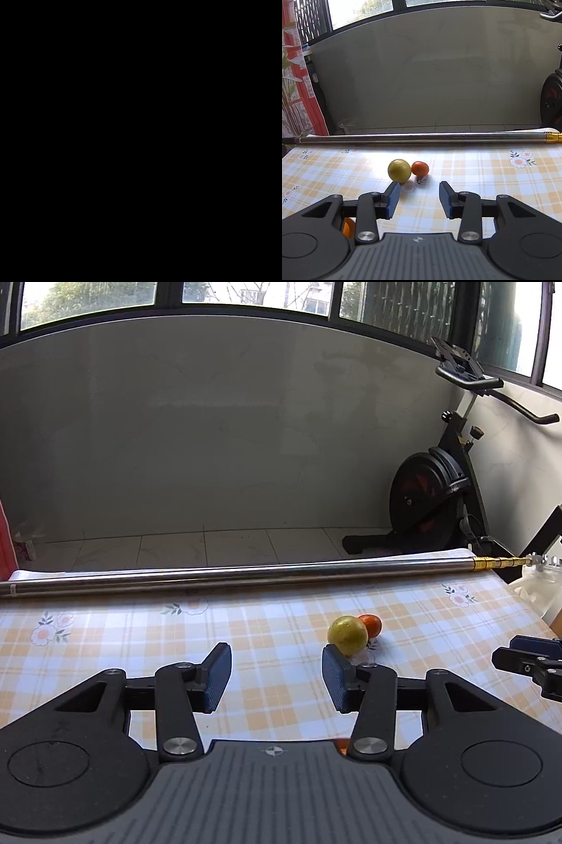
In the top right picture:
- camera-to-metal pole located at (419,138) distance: 45 cm.
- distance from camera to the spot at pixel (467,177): 34 cm.
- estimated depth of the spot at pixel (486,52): 113 cm.
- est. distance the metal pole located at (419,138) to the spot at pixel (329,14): 175 cm.
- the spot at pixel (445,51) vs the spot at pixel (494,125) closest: The spot at pixel (445,51).
